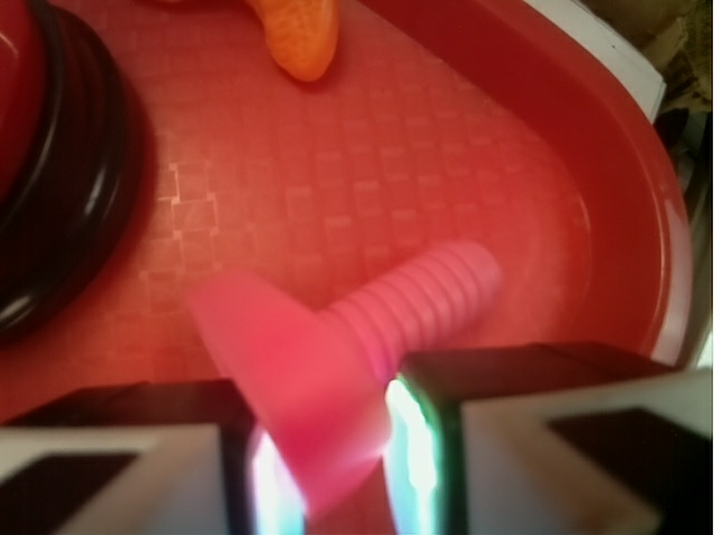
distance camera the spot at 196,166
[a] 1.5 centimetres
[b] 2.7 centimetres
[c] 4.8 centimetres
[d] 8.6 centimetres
[d]
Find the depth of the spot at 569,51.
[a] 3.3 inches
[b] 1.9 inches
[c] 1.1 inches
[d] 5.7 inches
[a]
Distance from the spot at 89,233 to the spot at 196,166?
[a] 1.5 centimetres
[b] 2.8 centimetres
[b]
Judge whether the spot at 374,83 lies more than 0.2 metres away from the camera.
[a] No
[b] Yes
[a]
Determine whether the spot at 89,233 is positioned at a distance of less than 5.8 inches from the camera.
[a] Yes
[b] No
[a]
